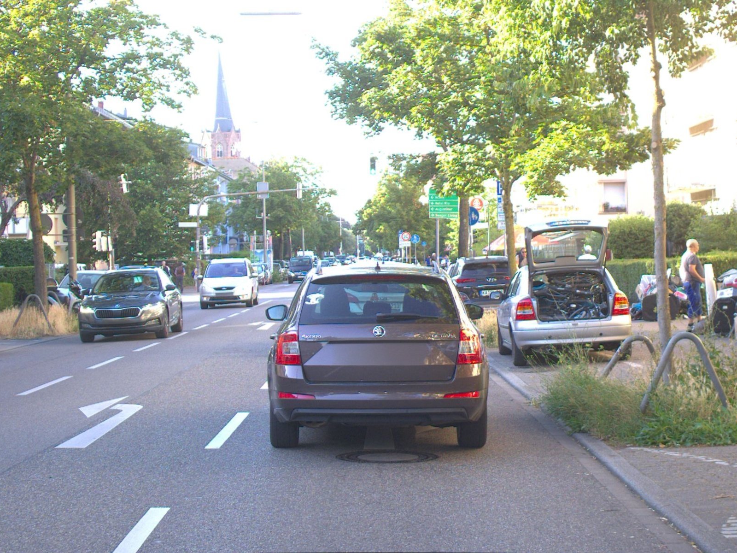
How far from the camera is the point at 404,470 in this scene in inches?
453

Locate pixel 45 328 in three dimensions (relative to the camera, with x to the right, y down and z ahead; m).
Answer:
(-7.59, 1.21, 37.18)

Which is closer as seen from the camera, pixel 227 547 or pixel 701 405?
pixel 227 547

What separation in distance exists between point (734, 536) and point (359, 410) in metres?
3.48

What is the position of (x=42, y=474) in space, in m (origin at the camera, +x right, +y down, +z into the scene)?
(-2.31, 1.39, 11.19)

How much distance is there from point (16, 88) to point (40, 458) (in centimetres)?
2842

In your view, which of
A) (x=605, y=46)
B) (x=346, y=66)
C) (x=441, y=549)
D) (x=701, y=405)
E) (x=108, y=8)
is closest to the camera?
(x=441, y=549)

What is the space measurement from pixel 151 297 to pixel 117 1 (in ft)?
23.1

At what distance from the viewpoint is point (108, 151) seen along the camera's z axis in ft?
129

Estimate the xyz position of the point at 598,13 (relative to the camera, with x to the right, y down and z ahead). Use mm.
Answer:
(1988, -2254, 13605)

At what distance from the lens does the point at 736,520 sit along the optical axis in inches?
360

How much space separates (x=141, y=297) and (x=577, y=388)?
19338 millimetres

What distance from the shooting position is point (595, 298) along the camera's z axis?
22522 millimetres

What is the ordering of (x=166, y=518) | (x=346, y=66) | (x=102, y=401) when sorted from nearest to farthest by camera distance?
(x=166, y=518)
(x=102, y=401)
(x=346, y=66)

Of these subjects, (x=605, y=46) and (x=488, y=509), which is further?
(x=605, y=46)

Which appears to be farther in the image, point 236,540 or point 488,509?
point 488,509

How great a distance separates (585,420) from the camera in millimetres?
13923

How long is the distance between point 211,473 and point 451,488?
180 cm

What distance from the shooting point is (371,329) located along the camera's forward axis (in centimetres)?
1149

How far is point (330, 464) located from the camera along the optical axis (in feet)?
39.0

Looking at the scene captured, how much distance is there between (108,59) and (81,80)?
233 inches

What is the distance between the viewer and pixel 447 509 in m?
9.83

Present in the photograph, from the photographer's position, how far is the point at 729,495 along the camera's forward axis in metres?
10.0
